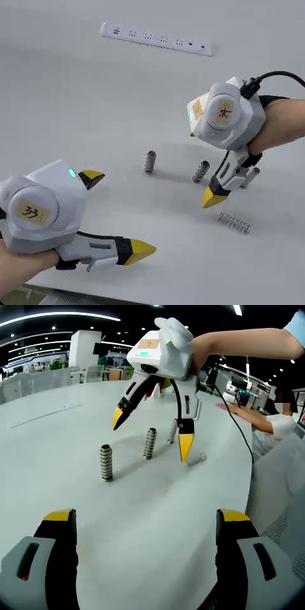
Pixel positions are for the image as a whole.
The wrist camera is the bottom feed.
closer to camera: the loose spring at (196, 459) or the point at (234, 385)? The loose spring at (196, 459).
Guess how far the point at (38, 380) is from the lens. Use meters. 0.608 m.
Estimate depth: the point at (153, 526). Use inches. 5.9 in.
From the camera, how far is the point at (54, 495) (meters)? 0.147 m.
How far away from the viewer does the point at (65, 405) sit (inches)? 16.8 in.
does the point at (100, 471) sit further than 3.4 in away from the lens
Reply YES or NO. YES.
